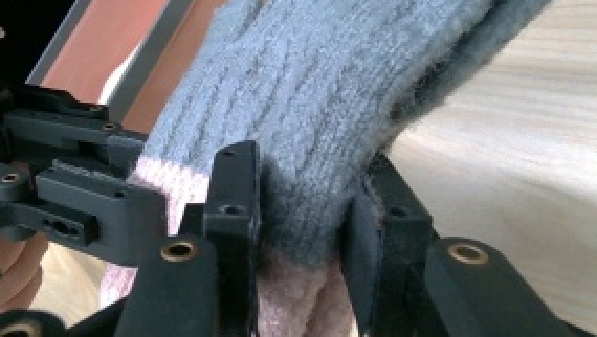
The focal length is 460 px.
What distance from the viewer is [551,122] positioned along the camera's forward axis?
0.212m

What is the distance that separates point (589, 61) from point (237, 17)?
16.7 cm

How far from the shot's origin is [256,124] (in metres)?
0.102

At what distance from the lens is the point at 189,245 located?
0.067 metres

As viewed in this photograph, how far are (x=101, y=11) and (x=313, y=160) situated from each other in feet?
1.389

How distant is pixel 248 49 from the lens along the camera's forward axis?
0.119 metres

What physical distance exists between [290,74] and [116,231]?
6.8cm

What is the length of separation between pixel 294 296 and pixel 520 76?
0.617ft

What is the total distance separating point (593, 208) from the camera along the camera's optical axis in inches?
7.51

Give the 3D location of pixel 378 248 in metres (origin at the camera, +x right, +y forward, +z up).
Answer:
(0.012, 0.075, -0.013)

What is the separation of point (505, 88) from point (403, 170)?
0.206ft

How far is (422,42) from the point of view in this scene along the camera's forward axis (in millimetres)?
88

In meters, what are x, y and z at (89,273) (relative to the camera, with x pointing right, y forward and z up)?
(-0.178, 0.374, -0.089)

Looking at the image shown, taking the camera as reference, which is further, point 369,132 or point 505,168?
point 505,168

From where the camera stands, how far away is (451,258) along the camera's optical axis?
6.8cm

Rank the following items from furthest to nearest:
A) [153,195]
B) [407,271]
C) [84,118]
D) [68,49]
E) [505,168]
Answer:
[68,49], [505,168], [84,118], [153,195], [407,271]

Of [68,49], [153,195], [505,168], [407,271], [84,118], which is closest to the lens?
[407,271]

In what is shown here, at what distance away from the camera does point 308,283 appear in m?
0.091

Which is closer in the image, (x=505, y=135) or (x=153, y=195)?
(x=153, y=195)

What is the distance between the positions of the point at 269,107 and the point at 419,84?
32 mm

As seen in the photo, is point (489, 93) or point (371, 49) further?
point (489, 93)

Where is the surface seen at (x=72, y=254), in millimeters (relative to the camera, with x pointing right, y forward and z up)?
(-209, 404, -80)

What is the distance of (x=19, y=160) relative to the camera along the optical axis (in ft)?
0.575
